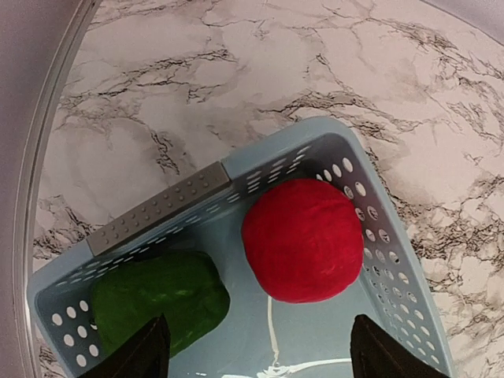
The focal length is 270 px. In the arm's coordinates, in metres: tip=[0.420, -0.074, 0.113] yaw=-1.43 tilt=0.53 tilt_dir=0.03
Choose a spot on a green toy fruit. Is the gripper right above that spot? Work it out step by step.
Green toy fruit: pixel (179, 285)
Spot straight below the gripper: (251, 278)
Error right in the image ≈ -0.044 m
Error up in the image ≈ 0.006 m (as if seen from straight overhead; perspective puts the point's pixel below the landing spot)
Image right, in the arm's axes = (cos(yaw), sin(yaw)) = (cos(-1.43), sin(-1.43)) = (0.140, -0.990)
Image up, in the arm's axes = (-sin(yaw), cos(yaw)) = (0.990, 0.140)
Move = error right × image right + error up × image up = -0.044 × (0.140, -0.990) + 0.006 × (0.990, 0.140) = (0.000, 0.044) m
Goal = tip + move = (0.420, -0.074) + (0.000, 0.044) = (0.420, -0.030) m
Distance to move = √(0.000² + 0.044²) = 0.044 m
Lined up (within 0.02 m)? 0.044 ≥ 0.02, so no
